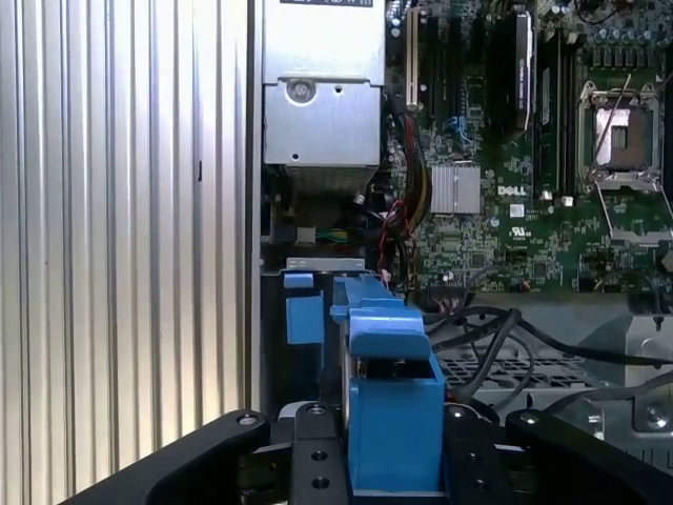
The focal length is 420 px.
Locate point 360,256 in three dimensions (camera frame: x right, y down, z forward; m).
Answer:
(0.019, -0.001, 0.323)

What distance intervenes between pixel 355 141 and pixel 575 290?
278 millimetres

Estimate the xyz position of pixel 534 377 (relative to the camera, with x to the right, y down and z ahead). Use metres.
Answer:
(0.155, 0.093, 0.323)

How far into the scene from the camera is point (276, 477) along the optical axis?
10.6cm

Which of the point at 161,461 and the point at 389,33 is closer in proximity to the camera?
the point at 161,461

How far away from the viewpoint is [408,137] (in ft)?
0.983

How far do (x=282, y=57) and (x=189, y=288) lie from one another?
237 millimetres

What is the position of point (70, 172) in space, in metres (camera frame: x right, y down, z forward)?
(-0.240, -0.078, 0.373)

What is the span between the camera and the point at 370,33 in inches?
8.78

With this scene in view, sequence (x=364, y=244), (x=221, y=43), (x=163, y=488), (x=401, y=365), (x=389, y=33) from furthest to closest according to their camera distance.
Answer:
1. (x=221, y=43)
2. (x=389, y=33)
3. (x=364, y=244)
4. (x=401, y=365)
5. (x=163, y=488)

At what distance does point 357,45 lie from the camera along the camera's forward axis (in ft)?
0.730

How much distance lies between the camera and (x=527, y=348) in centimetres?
31.6

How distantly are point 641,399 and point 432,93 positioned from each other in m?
0.291

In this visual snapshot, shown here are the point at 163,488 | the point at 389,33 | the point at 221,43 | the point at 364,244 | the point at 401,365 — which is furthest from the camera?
the point at 221,43

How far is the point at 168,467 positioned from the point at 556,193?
0.370 m

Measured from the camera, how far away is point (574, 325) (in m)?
0.391

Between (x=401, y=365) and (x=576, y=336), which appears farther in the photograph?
(x=576, y=336)

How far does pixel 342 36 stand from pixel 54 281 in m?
0.330

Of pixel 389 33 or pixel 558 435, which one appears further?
pixel 389 33

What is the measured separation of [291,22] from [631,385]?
333 mm

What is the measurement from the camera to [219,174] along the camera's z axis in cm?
38.8

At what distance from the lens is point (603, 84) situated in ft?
1.228

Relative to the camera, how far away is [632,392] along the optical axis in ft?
0.856
